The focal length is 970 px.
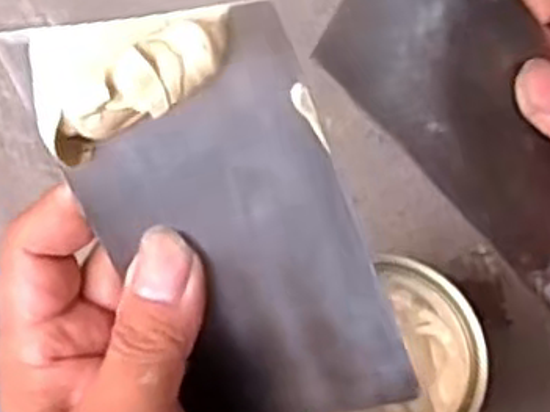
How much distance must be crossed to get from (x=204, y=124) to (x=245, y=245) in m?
0.038

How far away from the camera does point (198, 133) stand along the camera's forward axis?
0.830 ft

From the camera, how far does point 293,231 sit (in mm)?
262

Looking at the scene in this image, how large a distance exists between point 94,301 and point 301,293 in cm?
6.1

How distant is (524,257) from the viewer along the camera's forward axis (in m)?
0.299

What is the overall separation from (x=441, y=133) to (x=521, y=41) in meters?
0.049

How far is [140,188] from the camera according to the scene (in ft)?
0.868

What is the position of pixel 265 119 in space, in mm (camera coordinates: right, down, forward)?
(-2, -22, 246)

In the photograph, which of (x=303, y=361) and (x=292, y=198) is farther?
(x=303, y=361)

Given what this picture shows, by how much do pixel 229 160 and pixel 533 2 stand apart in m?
0.122

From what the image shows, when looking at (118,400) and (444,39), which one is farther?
(444,39)

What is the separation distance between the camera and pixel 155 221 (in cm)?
26.8

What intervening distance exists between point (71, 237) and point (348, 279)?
0.079m

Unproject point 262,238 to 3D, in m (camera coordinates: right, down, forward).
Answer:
(-0.003, 0.009, 0.266)

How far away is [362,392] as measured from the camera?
28.8 centimetres

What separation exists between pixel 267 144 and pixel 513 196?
0.092 meters

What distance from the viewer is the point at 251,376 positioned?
29.5cm

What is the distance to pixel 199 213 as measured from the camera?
26.7 cm

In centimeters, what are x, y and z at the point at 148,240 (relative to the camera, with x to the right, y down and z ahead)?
(-3.5, 1.0, 27.1)

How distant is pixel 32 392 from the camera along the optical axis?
0.270 meters
